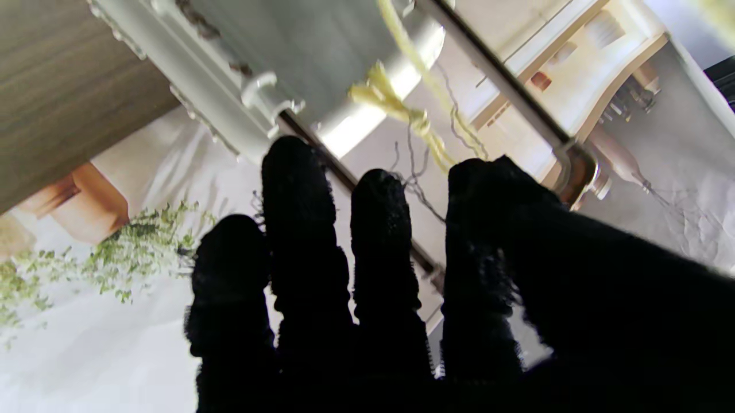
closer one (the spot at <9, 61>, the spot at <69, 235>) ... The spot at <9, 61>
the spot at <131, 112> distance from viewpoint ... 494 millimetres
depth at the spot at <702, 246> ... 720 millimetres
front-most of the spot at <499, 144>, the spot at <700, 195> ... The spot at <499, 144>
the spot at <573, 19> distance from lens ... 724 millimetres
